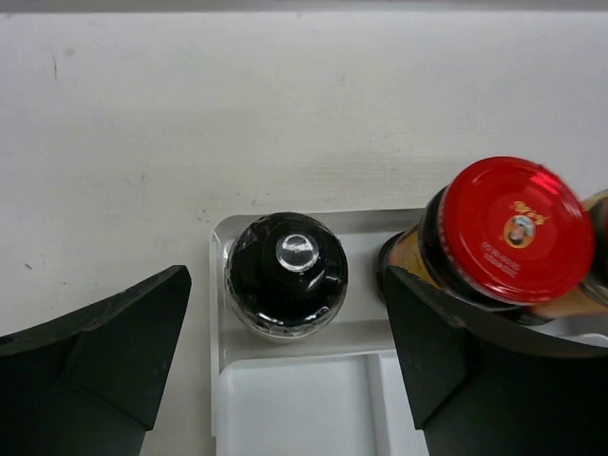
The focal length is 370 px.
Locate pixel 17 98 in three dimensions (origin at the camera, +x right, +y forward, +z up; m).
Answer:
(-0.239, 0.313, 0.116)

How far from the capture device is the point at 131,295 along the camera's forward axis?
10.7 centimetres

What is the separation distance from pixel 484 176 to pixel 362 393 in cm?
17.0

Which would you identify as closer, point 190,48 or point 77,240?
point 77,240

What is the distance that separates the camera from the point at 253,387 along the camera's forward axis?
10.00 inches

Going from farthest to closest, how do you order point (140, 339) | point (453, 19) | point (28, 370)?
point (453, 19)
point (140, 339)
point (28, 370)

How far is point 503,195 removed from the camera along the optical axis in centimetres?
16.0

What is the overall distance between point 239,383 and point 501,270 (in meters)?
0.183

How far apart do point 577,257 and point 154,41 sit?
0.363 metres

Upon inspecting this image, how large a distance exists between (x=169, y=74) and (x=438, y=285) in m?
0.290

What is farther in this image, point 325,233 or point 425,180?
point 425,180

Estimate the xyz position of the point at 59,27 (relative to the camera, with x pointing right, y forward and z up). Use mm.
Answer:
(-219, 338, 190)

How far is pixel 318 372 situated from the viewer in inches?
10.22

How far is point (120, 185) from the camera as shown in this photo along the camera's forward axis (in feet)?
0.969

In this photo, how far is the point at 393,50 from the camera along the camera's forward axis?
13.86 inches

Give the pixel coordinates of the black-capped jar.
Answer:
(286, 266)

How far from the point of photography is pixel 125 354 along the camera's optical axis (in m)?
0.097

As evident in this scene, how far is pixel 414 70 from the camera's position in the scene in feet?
1.137
